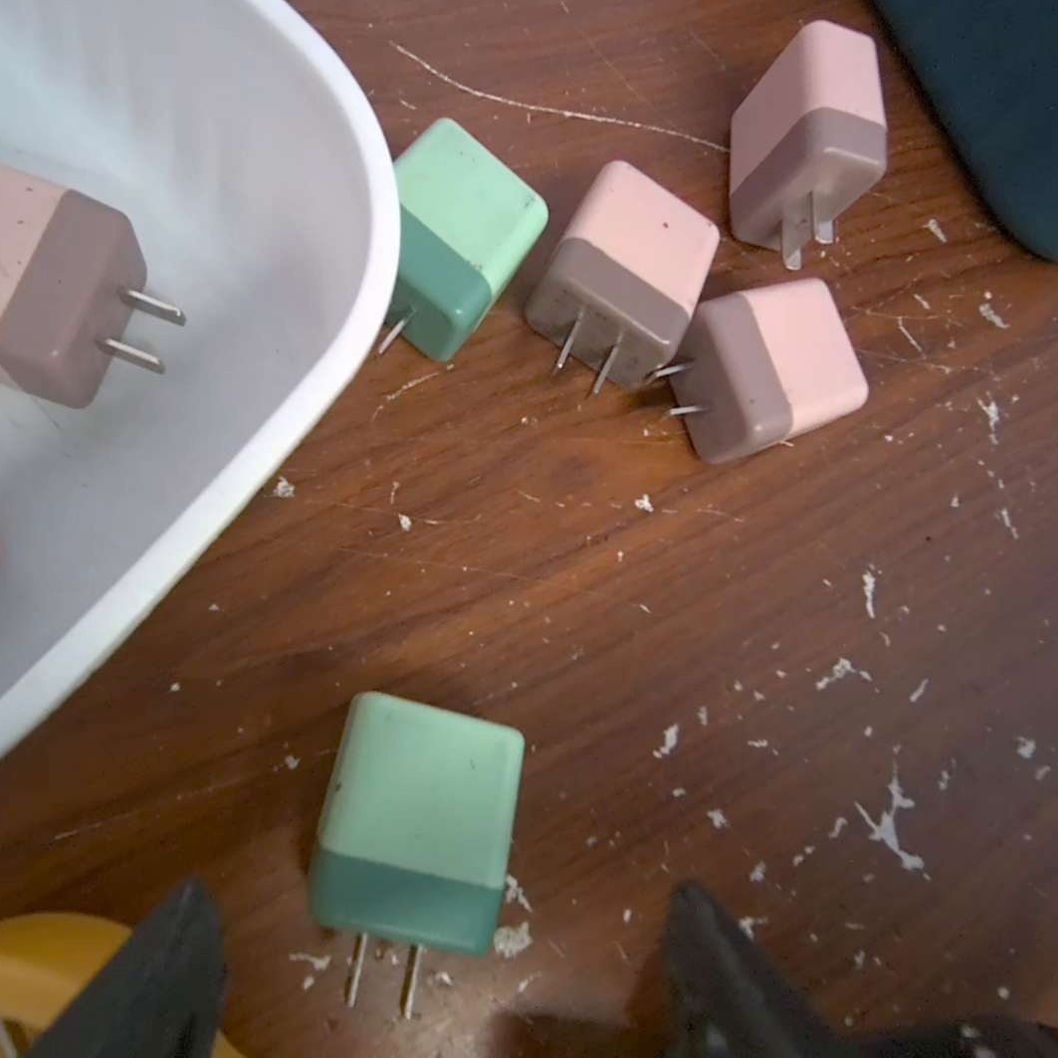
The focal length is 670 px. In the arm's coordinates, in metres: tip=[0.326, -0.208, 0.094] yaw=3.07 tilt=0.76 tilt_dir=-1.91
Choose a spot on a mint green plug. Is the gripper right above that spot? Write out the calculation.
Mint green plug: at (421, 802)
Going straight down, the gripper lands at: (375, 832)
Offset right in the picture ≈ 0.011 m
Offset up in the picture ≈ 0.006 m
Picture right, in the arm's axes = (cos(yaw), sin(yaw)) = (cos(3.07), sin(3.07)) = (-0.997, 0.072)
Picture up, in the arm's axes = (-sin(yaw), cos(yaw)) = (-0.072, -0.997)
Move = offset right × picture right + offset up × picture up = 0.011 × (-0.997, 0.072) + 0.006 × (-0.072, -0.997) = (-0.011, -0.005) m
Target = tip + move = (0.326, -0.208) + (-0.011, -0.005) = (0.315, -0.213) m
Length of the move = √((-0.011)² + (-0.005)²) = 0.012 m
Lined up (within 0.02 m)? 0.012 < 0.02, so yes
